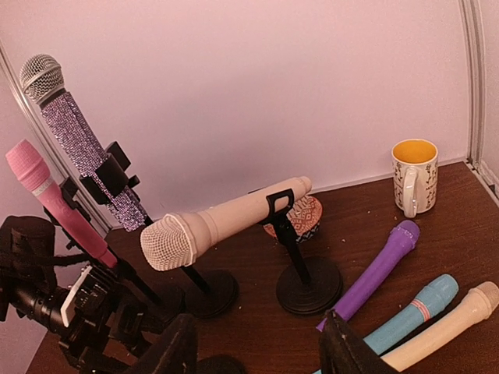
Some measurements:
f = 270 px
After the wrist spins the camera 360 degrees about its viewing axis, where does the pink microphone appear, right or left?
A. left
B. right
A
Turned upside down by a half turn, would the image show the pink microphone in its right half?
A. yes
B. no
A
